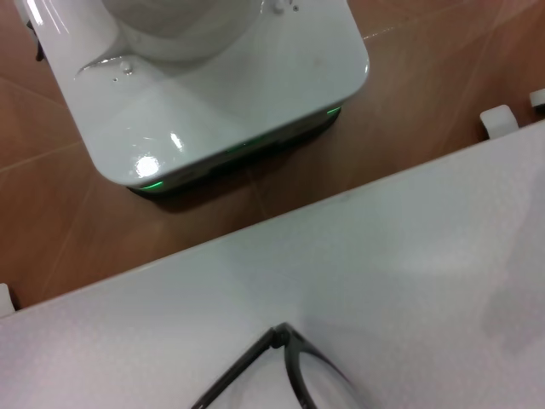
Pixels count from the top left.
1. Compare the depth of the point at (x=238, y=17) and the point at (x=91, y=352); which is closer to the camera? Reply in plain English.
Between the point at (x=238, y=17) and the point at (x=91, y=352), the one more in the foreground is the point at (x=91, y=352).
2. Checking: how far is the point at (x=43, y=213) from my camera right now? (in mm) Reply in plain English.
The estimated depth of the point at (x=43, y=213) from the camera is 712 mm.
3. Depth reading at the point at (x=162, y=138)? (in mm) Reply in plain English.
Seen from the camera, the point at (x=162, y=138) lies at a depth of 589 mm.
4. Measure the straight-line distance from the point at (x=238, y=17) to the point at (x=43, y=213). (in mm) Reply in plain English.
Measured point to point, the point at (x=238, y=17) and the point at (x=43, y=213) are 380 mm apart.
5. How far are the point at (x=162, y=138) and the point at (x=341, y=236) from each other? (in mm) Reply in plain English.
The 3D distance between the point at (x=162, y=138) and the point at (x=341, y=236) comes to 432 mm.
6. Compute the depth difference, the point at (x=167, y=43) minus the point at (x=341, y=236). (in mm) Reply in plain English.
Subtracting the depth of the point at (x=341, y=236) from that of the point at (x=167, y=43) gives 358 mm.
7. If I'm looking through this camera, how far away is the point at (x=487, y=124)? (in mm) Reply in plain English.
The depth of the point at (x=487, y=124) is 794 mm.
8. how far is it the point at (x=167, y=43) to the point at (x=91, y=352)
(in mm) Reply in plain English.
The estimated distance from the point at (x=91, y=352) to the point at (x=167, y=43) is 434 mm.
